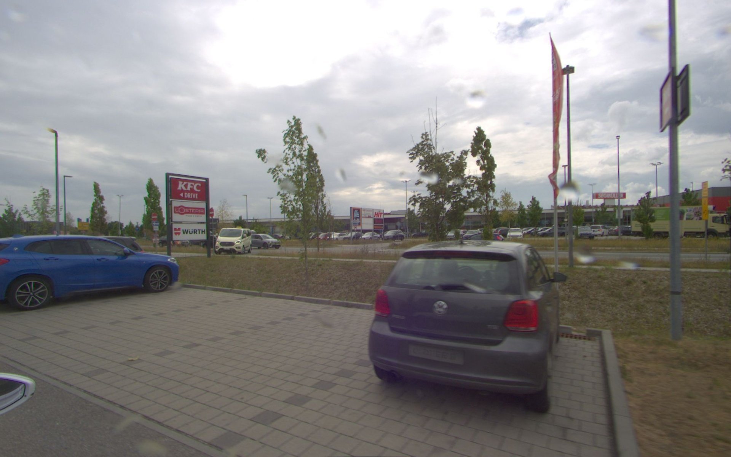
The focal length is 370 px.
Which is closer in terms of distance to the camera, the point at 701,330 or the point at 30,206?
the point at 701,330

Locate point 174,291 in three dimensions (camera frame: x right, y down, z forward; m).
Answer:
(-5.15, 1.46, 10.08)

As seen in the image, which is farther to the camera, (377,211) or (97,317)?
(377,211)

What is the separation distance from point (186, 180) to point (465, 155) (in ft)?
50.6

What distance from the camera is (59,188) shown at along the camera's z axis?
16.9 meters

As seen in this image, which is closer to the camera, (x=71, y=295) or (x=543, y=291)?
(x=543, y=291)

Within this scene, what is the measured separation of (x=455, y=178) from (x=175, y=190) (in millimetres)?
15573

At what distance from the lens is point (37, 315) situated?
716 cm

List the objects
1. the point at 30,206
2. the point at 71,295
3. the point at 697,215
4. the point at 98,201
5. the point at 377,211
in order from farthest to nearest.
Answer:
the point at 377,211 > the point at 98,201 > the point at 697,215 > the point at 30,206 > the point at 71,295

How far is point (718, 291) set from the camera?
10.8m

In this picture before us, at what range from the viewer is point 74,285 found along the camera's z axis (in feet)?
27.8

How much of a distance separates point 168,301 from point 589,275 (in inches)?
506

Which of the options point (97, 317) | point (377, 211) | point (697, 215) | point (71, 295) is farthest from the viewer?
point (377, 211)

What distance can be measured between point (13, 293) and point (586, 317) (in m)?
14.3

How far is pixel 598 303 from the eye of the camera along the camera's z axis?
1156cm

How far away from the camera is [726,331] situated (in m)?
9.67

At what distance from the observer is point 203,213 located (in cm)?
2105

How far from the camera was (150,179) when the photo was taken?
119 ft

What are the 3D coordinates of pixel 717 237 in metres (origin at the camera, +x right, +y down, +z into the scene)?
(33.87, 0.23, 35.97)

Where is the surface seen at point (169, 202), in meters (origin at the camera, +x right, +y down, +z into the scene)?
(-10.20, -1.65, 19.40)

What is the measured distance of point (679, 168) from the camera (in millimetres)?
5346

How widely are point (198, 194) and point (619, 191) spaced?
4016 centimetres

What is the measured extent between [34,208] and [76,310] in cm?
2852
